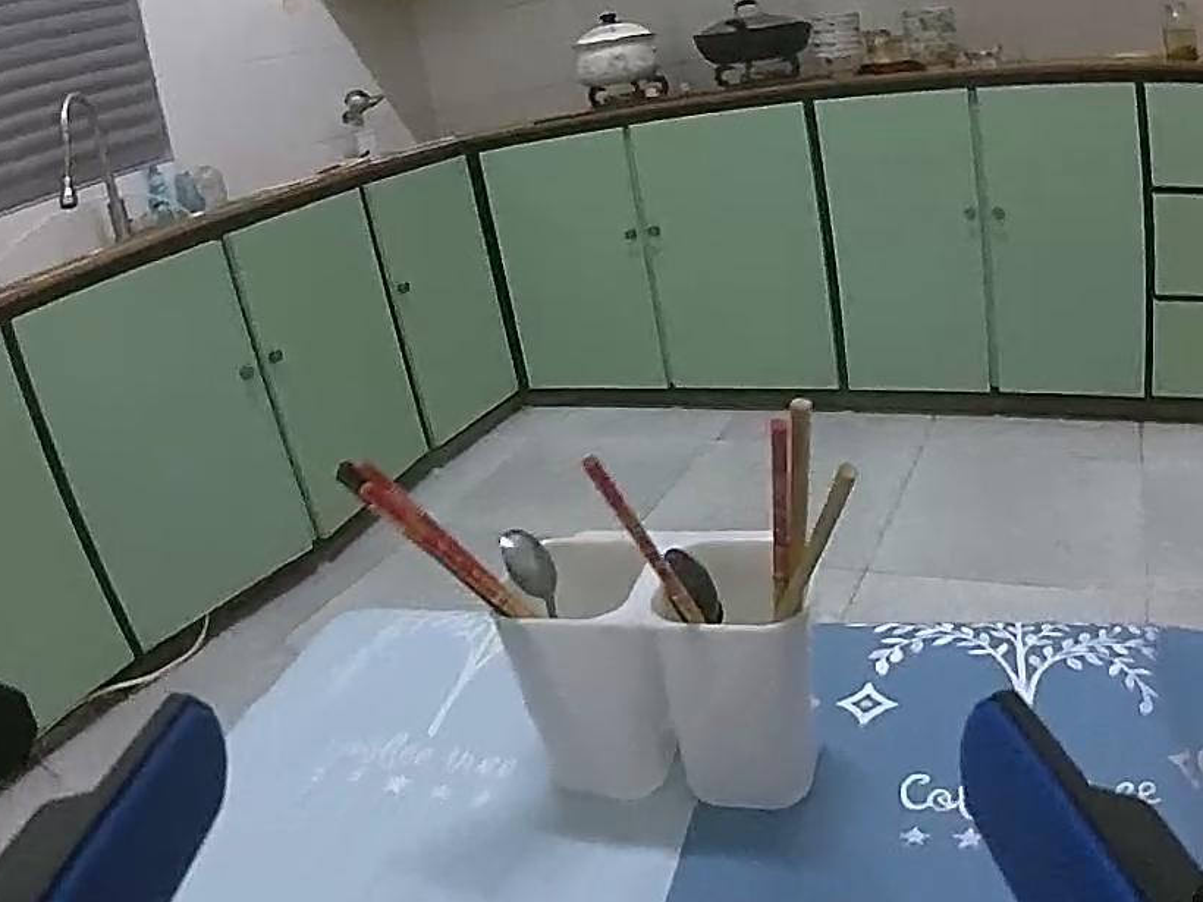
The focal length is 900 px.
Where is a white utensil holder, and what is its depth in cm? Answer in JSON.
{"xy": [589, 671], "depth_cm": 41.2}
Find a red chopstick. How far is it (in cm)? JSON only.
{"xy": [499, 591], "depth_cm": 40.9}
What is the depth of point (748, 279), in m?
2.112
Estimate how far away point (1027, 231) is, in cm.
172.2
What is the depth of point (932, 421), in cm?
197.7
